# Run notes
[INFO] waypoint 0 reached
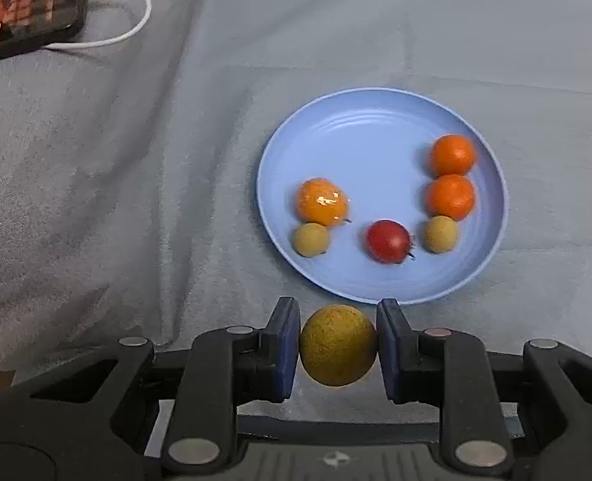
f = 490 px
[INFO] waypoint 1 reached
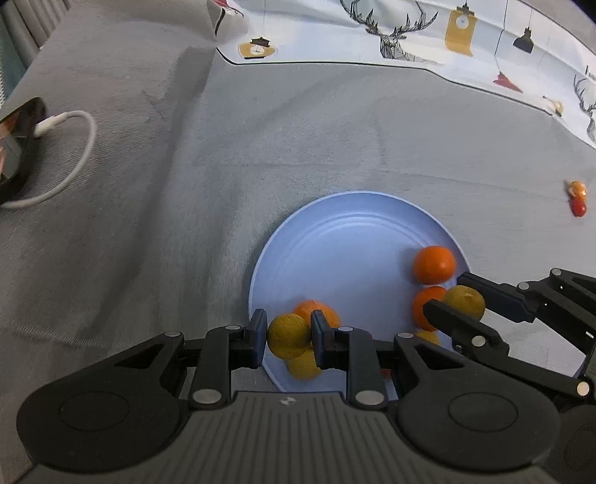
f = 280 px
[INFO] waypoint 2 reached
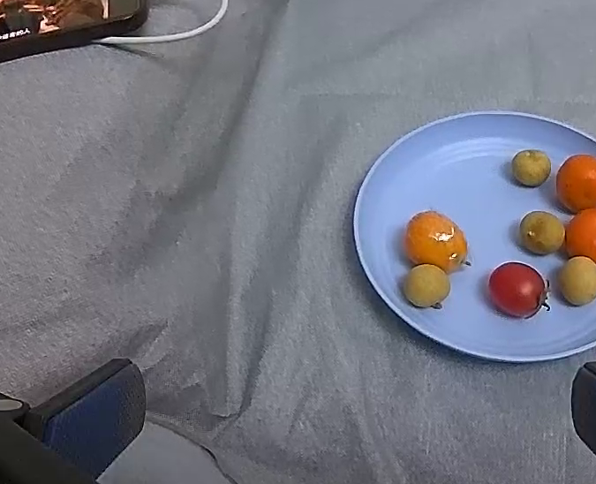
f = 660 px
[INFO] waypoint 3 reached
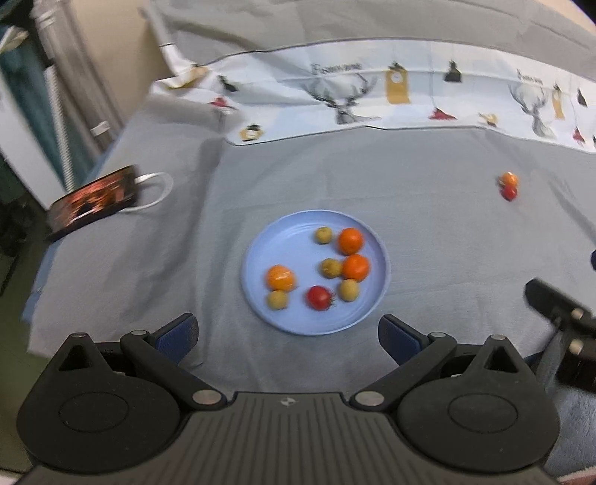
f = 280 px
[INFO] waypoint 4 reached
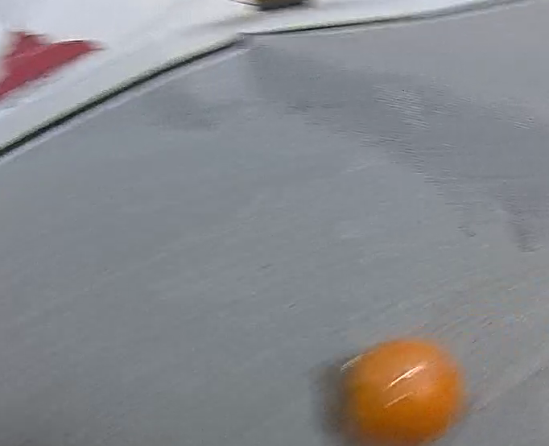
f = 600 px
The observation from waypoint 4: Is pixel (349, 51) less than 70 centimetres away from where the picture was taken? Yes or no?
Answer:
yes
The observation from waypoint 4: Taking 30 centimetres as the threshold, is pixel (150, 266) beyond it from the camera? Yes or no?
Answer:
no
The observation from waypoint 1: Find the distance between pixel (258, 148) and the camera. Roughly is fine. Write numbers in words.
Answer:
twenty-eight centimetres
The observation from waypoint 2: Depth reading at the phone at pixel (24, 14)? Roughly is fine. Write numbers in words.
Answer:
thirty-four centimetres
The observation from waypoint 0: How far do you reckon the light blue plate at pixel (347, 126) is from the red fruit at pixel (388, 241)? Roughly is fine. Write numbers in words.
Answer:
twelve centimetres
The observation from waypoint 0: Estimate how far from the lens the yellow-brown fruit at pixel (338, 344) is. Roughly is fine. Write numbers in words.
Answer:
thirteen centimetres
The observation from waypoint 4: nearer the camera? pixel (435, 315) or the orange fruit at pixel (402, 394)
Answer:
the orange fruit at pixel (402, 394)
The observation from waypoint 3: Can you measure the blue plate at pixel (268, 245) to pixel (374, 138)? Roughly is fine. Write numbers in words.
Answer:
thirty-four centimetres
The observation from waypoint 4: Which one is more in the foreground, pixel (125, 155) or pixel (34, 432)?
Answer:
pixel (34, 432)
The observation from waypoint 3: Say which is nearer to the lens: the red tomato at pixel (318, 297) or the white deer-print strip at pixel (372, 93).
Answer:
the red tomato
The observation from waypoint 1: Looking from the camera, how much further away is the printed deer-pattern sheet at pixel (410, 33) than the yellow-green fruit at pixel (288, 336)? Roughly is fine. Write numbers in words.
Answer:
twenty-four centimetres
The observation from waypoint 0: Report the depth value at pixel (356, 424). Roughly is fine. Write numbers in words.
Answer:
thirty-two centimetres
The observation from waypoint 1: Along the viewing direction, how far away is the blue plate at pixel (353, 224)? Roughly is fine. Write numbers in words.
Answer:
twenty-four centimetres
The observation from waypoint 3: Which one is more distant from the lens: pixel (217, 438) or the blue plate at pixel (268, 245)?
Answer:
the blue plate at pixel (268, 245)
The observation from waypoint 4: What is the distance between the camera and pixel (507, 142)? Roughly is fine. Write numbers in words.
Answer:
twenty-five centimetres
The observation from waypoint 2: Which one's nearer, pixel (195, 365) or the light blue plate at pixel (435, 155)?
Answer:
pixel (195, 365)
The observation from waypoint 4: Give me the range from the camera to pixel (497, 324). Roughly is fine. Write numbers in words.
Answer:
twenty-one centimetres
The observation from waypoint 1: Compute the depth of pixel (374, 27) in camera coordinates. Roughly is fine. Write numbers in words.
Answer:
thirty-seven centimetres
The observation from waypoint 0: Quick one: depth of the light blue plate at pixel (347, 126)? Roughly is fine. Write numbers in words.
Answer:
forty centimetres
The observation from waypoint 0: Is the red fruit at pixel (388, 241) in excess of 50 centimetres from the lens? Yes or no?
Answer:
no
